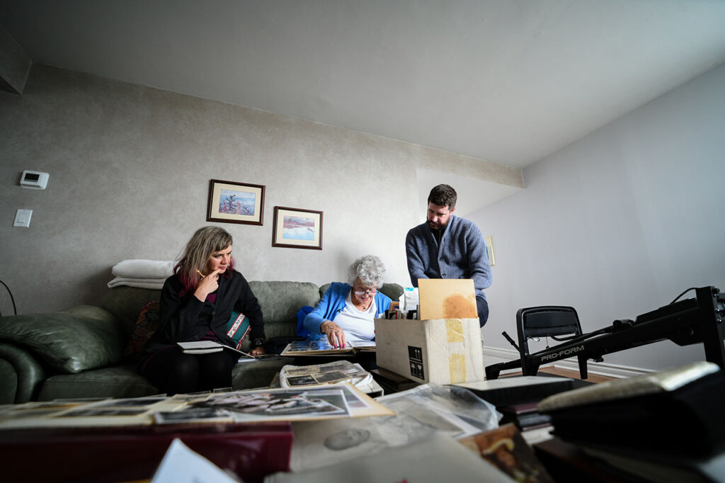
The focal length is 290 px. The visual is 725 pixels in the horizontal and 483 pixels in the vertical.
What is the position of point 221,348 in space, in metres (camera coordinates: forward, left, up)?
(1.19, 0.59, -0.44)

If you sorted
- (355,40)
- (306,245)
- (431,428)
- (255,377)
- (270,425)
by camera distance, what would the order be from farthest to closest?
1. (306,245)
2. (355,40)
3. (255,377)
4. (431,428)
5. (270,425)

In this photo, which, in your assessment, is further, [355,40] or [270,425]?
[355,40]

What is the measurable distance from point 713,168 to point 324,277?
314 centimetres

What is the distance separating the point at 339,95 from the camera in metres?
2.43

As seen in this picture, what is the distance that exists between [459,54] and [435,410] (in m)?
2.33

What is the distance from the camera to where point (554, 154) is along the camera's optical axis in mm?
3359

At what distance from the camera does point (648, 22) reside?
185cm

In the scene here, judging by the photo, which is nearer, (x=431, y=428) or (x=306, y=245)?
(x=431, y=428)

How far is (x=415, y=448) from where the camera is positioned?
314mm

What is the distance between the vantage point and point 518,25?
6.07 feet

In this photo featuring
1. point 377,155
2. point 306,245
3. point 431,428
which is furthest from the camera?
point 377,155

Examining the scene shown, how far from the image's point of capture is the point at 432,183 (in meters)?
3.47

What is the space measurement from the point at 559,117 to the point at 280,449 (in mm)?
3474

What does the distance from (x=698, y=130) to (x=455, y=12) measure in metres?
2.22

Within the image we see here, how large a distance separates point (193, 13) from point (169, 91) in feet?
2.78

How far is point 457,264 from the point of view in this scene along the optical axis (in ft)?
6.14

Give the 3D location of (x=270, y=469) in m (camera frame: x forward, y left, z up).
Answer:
(0.30, 0.10, -0.24)

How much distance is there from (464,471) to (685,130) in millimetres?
3469

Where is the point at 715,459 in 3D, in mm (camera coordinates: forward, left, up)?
(245, -303, -187)

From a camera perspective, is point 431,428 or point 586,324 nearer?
point 431,428

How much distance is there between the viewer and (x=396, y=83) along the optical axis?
7.57 ft

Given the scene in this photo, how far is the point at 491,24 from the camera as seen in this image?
1840 mm
